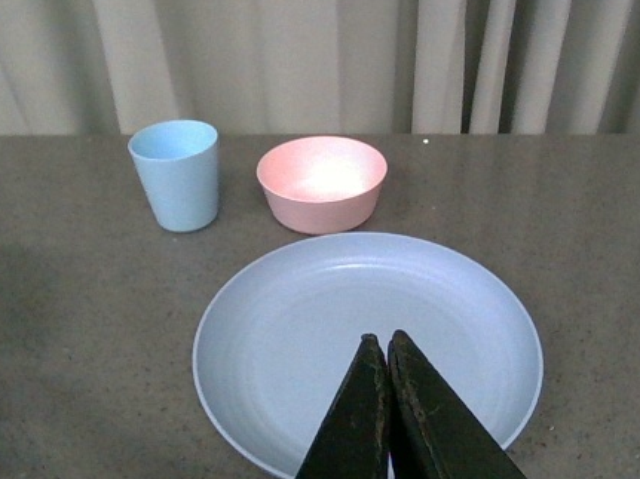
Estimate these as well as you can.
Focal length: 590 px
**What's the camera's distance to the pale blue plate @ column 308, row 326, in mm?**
434

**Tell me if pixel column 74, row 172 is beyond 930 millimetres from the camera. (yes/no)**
no

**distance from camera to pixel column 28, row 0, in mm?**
634

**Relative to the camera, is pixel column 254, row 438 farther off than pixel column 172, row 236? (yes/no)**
no

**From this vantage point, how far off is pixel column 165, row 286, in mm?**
490

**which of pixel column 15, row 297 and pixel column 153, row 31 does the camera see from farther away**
pixel column 153, row 31

